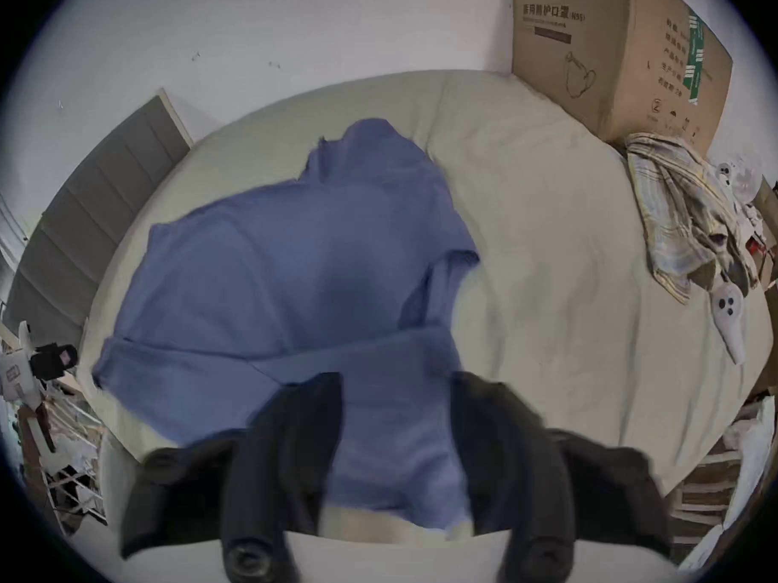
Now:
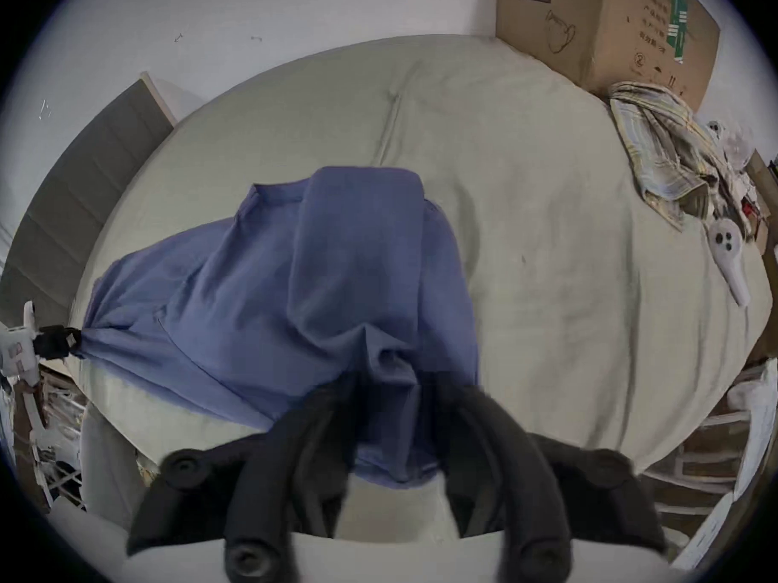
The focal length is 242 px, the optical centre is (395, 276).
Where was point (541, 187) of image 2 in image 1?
[561, 276]
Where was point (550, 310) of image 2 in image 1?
[556, 401]
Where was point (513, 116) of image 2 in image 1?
[536, 185]
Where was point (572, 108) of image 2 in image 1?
[592, 167]
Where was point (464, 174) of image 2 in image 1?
[491, 265]
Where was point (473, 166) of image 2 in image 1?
[500, 254]
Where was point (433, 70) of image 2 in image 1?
[456, 119]
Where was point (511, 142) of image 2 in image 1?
[535, 221]
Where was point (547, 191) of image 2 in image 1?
[565, 281]
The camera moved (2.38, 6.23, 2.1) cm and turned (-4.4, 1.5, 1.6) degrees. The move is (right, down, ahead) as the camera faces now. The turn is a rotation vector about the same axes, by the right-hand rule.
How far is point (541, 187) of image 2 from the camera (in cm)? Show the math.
In image 1: (561, 276)
Lens distortion: too large to triangulate
Depth by eye ≈ 18.8 cm
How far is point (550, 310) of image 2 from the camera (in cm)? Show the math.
In image 1: (556, 401)
Lens distortion: too large to triangulate
Depth by eye ≈ 14.0 cm
